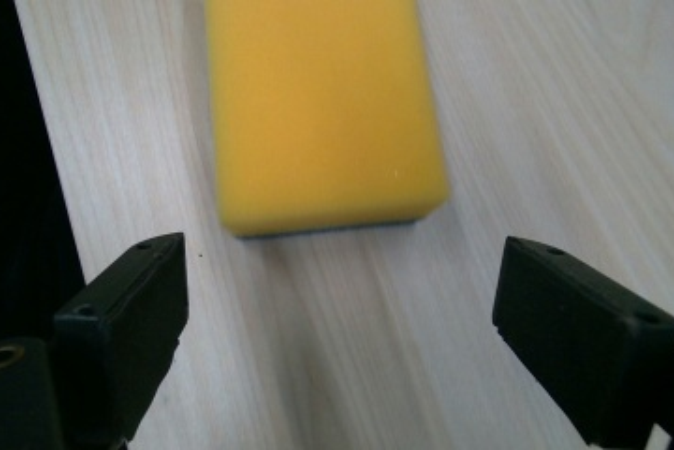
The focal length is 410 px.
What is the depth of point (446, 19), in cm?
16.9
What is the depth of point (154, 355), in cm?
7.7
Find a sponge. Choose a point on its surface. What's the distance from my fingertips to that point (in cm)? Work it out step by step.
Where the fingertips would meet: at (332, 256), depth ≈ 11.2 cm
Sponge: at (324, 113), depth ≈ 12.2 cm
Ahead = object depth − fingertip depth = 12.2 − 11.2 = 1.0 cm
Right of the fingertips ≈ -0.2 cm
Down from the fingertips ≈ -4.2 cm
Distance = √(ahead² + right² + down²) = √(1.0² + (-0.2)² + (-4.2)²) = 4.3 cm
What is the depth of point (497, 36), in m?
0.167
